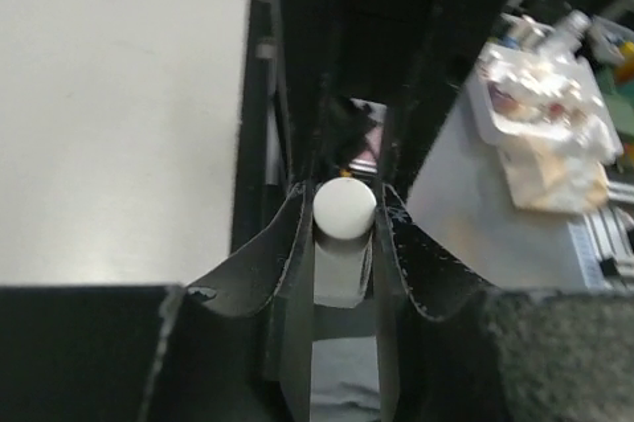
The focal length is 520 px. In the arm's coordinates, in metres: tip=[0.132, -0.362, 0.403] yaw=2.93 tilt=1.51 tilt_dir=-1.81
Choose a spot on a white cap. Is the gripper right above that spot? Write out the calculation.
White cap: at (343, 204)
Going straight down, the gripper lands at: (146, 397)
Gap right in the image ≈ -0.008 m (measured in the arm's xy plane; from this camera angle, the point appears right of the landing spot)
Gap up in the image ≈ -0.013 m (measured in the arm's xy plane; from this camera angle, the point appears above the landing spot)
Image right, in the arm's axes = (cos(yaw), sin(yaw)) = (cos(2.93), sin(2.93)) = (-0.978, 0.210)
Image up, in the arm's axes = (-sin(yaw), cos(yaw)) = (-0.210, -0.978)
Move = gap right * image right + gap up * image up = -0.008 * (-0.978, 0.210) + (-0.013) * (-0.210, -0.978) = (0.011, 0.011) m
Goal = tip + move = (0.132, -0.362) + (0.011, 0.011) = (0.143, -0.351) m
Length of the move = sqrt(0.011^2 + 0.011^2) = 0.016 m
Lined up (within 0.02 m)? 0.016 < 0.02, so yes
